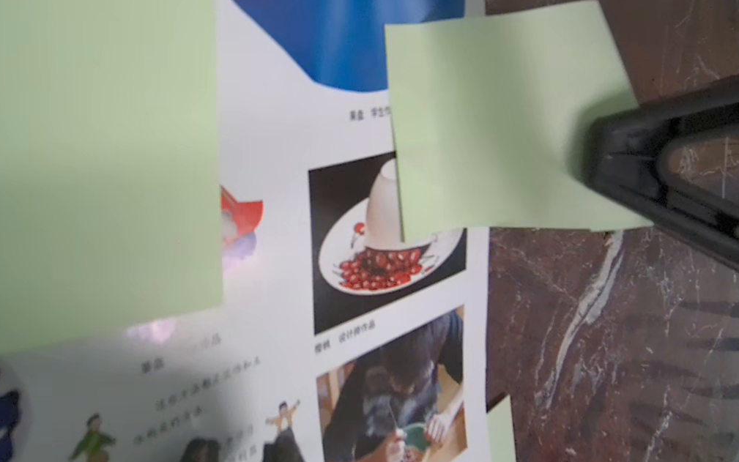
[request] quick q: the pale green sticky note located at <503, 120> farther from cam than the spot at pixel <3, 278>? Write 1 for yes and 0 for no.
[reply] 1
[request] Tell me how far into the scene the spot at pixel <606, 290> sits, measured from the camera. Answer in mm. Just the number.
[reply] 256
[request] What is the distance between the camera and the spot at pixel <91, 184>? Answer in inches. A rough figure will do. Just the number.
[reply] 3
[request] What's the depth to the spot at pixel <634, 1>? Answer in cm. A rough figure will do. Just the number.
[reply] 27
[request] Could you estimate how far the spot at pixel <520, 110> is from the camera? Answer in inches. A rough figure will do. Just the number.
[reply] 5
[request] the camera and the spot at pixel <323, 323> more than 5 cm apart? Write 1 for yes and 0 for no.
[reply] 1
